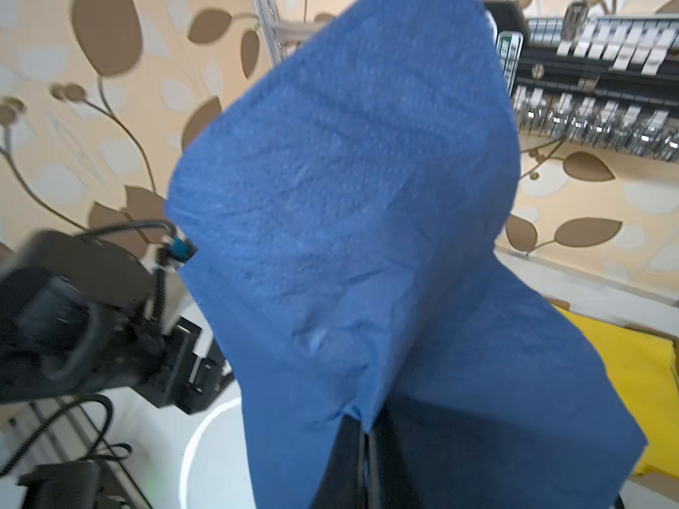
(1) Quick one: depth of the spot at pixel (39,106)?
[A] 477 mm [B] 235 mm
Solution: A
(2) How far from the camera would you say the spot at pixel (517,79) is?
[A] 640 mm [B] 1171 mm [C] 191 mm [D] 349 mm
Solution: D
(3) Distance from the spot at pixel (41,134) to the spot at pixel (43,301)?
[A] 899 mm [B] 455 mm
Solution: B
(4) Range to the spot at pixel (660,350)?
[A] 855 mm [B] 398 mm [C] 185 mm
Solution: B
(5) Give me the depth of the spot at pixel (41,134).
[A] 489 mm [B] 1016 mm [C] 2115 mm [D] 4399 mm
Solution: A
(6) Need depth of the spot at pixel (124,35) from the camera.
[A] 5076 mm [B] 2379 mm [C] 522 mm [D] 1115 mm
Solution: C
